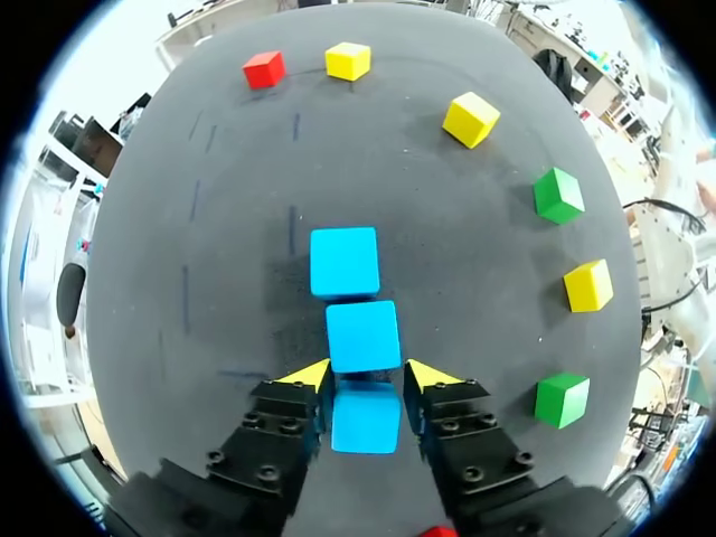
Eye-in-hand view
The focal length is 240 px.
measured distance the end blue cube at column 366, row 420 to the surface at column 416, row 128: 191 mm
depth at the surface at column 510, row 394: 120 mm
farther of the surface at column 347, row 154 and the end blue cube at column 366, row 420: The surface at column 347, row 154
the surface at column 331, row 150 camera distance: 147 mm
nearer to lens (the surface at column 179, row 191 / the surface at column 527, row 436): The surface at column 527, row 436
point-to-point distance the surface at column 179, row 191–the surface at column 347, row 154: 143 mm
